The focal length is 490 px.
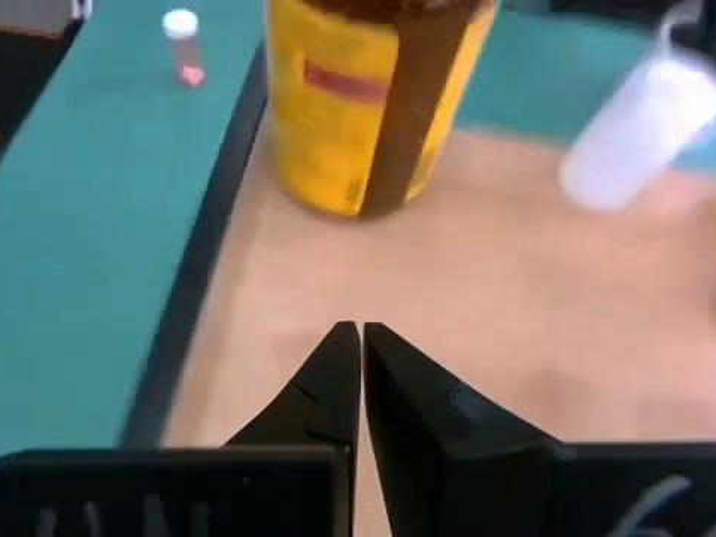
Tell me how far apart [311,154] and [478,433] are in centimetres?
12.9

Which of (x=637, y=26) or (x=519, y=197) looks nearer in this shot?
(x=519, y=197)

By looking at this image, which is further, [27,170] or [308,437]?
[27,170]

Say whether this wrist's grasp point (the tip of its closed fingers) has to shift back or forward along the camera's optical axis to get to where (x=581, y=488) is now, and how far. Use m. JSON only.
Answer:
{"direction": "back", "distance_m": 0.073}

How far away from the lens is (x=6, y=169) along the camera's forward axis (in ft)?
1.17

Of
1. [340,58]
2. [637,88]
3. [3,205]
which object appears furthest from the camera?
[3,205]

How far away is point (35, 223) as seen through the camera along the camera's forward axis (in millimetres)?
342

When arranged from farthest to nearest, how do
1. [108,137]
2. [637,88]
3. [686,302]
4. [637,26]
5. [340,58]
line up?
1. [637,26]
2. [108,137]
3. [686,302]
4. [637,88]
5. [340,58]

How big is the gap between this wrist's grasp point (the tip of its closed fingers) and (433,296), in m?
0.09

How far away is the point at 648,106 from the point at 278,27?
13.6cm

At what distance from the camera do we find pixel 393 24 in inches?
4.81

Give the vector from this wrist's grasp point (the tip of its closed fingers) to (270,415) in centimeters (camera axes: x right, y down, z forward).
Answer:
(-1.4, 0.2, -4.5)

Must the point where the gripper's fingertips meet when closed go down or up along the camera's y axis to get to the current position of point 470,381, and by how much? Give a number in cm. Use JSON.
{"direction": "down", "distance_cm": 2.3}

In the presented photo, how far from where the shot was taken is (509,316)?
19.5cm

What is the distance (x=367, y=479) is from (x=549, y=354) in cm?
8.4

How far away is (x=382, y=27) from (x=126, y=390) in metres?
0.27

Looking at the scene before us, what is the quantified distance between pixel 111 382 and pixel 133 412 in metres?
0.20

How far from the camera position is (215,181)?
169 millimetres

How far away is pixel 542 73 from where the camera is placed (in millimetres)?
471

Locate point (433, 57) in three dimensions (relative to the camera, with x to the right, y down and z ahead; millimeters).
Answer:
(20, -58, 134)

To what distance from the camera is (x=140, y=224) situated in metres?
0.35

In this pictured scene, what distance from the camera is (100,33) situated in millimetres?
435

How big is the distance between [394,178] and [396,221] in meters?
0.03

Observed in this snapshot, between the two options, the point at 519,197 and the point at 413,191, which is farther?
the point at 519,197

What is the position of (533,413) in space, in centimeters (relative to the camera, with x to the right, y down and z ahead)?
(6.2, 5.2, 17.8)

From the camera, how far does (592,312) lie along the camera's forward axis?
7.91 inches

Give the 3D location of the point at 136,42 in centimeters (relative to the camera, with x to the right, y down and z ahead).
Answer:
(-20.7, -21.1, 43.5)
